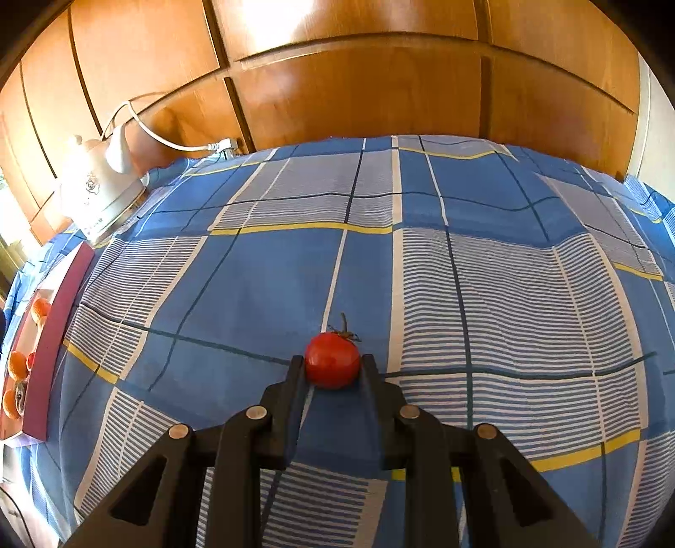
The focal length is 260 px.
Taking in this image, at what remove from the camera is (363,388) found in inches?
4.03

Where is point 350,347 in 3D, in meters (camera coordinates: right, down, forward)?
(0.008, 0.024, 0.115)

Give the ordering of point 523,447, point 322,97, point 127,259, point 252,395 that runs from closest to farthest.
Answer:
point 523,447 → point 252,395 → point 127,259 → point 322,97

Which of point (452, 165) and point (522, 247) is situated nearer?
point (522, 247)

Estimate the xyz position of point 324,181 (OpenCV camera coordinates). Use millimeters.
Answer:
(-8, -116, 247)

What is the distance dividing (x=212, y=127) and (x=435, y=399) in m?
0.496

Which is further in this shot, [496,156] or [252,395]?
[496,156]

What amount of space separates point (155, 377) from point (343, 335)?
0.123 meters

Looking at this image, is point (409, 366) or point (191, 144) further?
point (191, 144)

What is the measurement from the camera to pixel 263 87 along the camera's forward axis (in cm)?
29.7

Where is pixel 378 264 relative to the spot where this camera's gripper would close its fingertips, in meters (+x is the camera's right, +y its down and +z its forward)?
(0.028, -0.056, 0.034)

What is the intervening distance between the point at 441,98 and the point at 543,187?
213 mm

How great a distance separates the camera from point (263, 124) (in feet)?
1.152

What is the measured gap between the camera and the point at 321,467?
94mm

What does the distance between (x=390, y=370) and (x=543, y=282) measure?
0.410 ft

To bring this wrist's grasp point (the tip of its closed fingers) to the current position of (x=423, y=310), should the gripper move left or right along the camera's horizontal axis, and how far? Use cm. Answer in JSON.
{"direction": "right", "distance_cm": 4.9}

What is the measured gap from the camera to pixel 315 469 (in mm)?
93

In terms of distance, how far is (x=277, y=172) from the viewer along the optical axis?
283 millimetres

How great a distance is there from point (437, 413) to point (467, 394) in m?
0.018

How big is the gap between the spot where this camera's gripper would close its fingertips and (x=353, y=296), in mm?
43

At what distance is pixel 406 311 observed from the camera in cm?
13.8

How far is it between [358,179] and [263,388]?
20.7 cm

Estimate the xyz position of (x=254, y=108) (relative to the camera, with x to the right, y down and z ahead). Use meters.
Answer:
(-0.125, -0.302, 0.328)

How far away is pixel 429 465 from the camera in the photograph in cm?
5.5

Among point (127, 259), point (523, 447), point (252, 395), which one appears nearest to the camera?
point (523, 447)

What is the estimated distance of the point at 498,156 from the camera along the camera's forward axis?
228 millimetres

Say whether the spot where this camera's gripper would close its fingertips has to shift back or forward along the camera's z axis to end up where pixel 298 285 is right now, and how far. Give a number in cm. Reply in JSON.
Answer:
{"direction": "forward", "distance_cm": 3.4}
